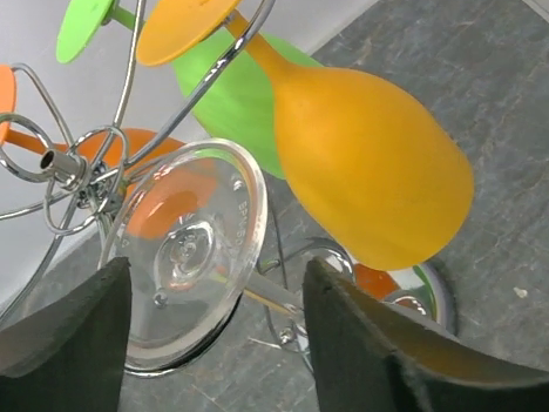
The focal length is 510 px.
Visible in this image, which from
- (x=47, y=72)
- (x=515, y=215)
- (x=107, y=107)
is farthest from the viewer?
(x=107, y=107)

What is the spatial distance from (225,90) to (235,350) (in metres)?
0.346

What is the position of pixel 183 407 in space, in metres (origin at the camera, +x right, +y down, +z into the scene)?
(-0.101, 0.224, 0.552)

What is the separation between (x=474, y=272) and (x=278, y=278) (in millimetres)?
195

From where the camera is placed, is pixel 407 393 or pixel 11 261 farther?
pixel 11 261

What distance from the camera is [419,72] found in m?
0.545

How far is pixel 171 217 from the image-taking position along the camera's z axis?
170 millimetres

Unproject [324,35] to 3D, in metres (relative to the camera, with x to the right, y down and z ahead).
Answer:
(0.061, -0.213, 0.646)

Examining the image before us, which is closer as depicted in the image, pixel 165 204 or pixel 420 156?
pixel 165 204

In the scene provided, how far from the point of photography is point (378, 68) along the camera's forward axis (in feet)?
1.897

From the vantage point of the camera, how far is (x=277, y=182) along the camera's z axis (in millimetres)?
598

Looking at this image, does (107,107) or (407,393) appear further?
(107,107)

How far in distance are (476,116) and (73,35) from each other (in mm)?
373

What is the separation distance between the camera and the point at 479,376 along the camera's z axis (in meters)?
0.068

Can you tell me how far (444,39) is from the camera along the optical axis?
1.783 feet

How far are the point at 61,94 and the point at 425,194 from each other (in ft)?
1.707

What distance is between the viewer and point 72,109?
0.637 m

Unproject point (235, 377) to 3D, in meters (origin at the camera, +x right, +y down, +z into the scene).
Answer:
(-0.042, 0.180, 0.530)

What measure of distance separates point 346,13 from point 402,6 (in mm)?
72

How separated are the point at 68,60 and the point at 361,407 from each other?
0.735ft

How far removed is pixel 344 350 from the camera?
4.02 inches

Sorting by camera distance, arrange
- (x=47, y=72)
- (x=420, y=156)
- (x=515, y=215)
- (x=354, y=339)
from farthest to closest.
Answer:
(x=47, y=72)
(x=515, y=215)
(x=420, y=156)
(x=354, y=339)

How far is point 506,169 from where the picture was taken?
0.455m
